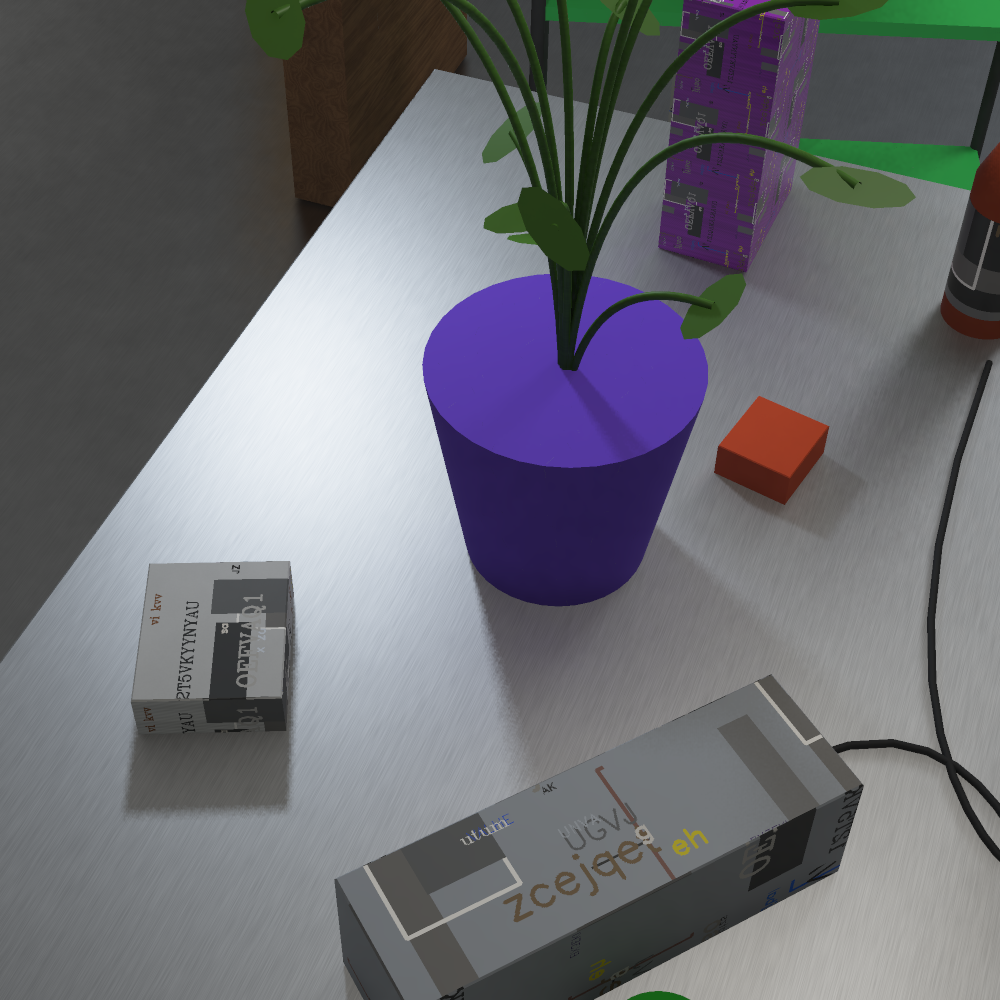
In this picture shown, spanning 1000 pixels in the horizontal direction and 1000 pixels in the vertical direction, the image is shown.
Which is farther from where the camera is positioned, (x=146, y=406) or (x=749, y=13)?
(x=146, y=406)

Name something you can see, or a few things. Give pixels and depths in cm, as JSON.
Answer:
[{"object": "box", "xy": [214, 648], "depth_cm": 83.5}]

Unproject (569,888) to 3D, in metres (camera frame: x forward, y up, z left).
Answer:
(0.698, -0.159, -0.028)

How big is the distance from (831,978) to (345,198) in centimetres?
60.9

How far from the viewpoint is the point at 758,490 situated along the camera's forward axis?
948 millimetres

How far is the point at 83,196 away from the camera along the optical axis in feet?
7.32

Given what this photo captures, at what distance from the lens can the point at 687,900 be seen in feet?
2.37

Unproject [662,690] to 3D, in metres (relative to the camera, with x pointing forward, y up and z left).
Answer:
(0.856, -0.095, -0.081)

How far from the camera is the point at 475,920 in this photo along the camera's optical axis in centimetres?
68.7

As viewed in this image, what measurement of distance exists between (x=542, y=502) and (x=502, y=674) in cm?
10.2

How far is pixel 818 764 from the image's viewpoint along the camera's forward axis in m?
0.74

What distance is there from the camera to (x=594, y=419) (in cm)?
80.8

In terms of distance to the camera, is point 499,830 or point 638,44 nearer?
point 499,830

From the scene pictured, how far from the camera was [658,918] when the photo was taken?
718mm

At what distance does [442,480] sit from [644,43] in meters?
1.70

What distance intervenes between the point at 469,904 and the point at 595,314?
0.31m

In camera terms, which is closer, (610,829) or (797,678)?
(610,829)

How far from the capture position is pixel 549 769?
82.3 centimetres
